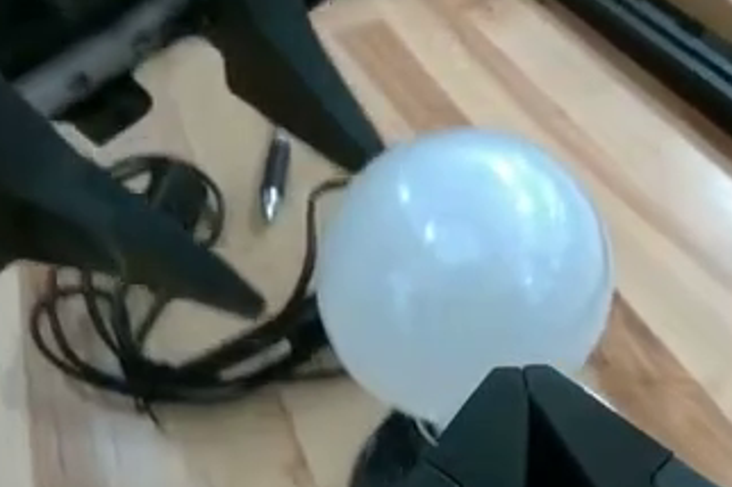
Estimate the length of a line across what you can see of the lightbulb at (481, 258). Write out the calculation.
True span ≈ 5.2 cm
Edges: (326, 326), (593, 211)
Apparent span = √((593 − 326)² + (326 − 211)²) = 291 px
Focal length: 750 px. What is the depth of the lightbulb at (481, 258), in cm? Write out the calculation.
Distance = focal length × true span / apparent span = 750 × 5.2 / 291 = 13.4 cm
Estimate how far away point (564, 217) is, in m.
0.13
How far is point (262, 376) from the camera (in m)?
0.29
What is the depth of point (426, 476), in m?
0.07
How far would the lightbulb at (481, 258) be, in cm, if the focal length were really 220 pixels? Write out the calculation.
Distance = focal length × true span / apparent span = 220 × 5.2 / 291 = 3.9 cm
